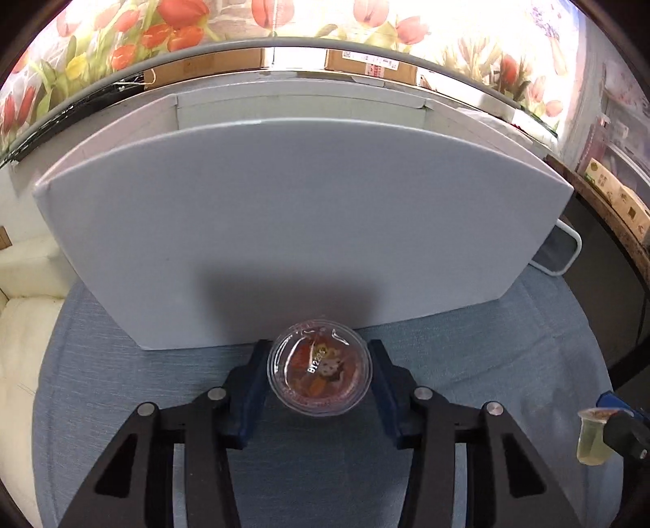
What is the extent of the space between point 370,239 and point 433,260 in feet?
0.135

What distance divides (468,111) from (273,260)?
268mm

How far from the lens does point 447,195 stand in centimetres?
8.4

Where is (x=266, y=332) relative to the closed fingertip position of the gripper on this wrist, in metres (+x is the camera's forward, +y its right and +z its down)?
(0.004, -0.030, -0.007)

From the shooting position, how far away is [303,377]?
10.9cm

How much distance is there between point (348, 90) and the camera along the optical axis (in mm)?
203

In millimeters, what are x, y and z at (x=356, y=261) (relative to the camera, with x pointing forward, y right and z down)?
(103, 15, -8)

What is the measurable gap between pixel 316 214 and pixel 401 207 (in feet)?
0.104

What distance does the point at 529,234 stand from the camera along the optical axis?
0.377 feet

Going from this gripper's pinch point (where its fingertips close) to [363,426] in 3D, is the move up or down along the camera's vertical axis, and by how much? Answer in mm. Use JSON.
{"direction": "down", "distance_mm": 42}

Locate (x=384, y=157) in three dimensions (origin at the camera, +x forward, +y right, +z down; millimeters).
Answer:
(69, 19, -38)

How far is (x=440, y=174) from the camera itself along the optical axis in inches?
3.00

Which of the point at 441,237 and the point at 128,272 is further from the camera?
the point at 441,237

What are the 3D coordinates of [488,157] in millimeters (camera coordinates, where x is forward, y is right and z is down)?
(72, 65, -48)

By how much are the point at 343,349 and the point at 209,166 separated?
9.4 centimetres

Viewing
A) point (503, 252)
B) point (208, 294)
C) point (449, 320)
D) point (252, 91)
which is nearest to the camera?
point (208, 294)

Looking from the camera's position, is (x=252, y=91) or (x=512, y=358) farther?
(x=252, y=91)

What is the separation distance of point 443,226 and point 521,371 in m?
0.141

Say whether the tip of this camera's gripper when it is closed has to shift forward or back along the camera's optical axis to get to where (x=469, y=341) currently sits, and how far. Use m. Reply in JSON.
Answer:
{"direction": "forward", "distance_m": 0.022}

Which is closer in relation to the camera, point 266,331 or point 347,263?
point 347,263

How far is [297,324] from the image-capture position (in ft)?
0.396

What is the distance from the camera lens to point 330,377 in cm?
10.8

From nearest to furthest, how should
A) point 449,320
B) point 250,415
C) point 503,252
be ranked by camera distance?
point 250,415 → point 503,252 → point 449,320

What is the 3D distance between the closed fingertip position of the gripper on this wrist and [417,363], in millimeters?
63

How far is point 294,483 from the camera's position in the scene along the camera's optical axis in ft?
0.303

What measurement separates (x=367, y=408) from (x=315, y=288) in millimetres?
72

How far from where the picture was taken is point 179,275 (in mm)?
88
